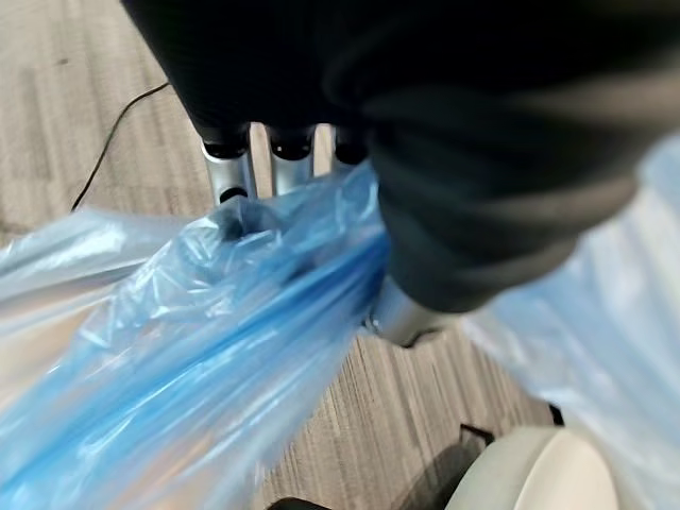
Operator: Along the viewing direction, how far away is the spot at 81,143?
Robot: 0.545m
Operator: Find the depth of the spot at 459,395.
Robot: 1.100m
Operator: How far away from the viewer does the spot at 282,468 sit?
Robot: 0.659m
